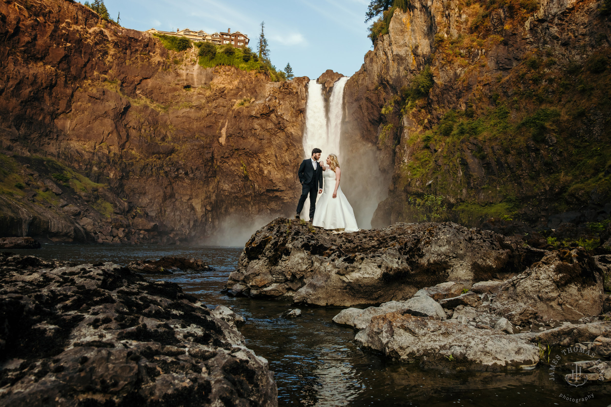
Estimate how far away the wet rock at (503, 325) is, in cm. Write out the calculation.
Edge pixels: (494, 327), (513, 332)
Physical span ≈ 33.0 cm
Apparent span = √((513 - 494)² + (332 - 327)²) = 20 px
Focal length ≈ 360 px
Distance = focal length × physical span / apparent span = 360 × 33.0 / 20 = 594.0 cm
